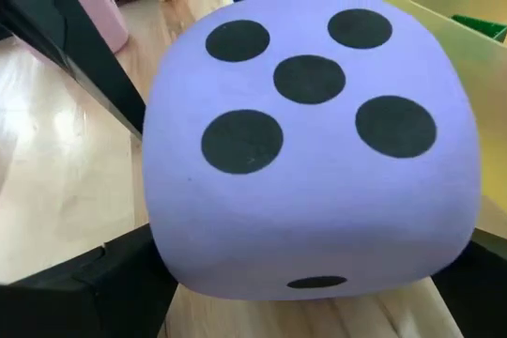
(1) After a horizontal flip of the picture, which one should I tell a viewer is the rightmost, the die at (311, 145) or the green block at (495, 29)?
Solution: the die
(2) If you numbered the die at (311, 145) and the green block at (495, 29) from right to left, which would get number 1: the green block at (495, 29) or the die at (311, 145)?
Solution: the green block
